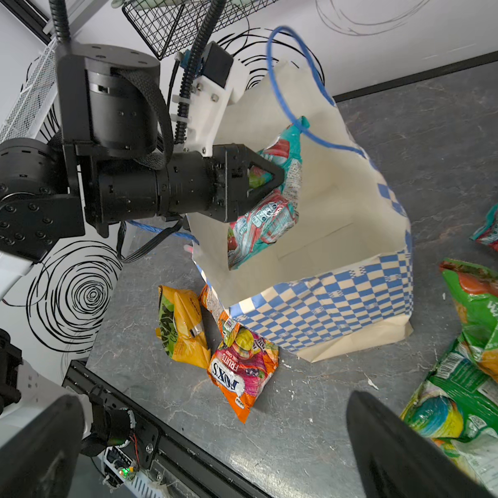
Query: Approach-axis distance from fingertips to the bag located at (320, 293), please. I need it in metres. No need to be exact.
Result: 0.14
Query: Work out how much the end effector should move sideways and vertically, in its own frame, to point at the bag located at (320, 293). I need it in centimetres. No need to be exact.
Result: right 10, down 6
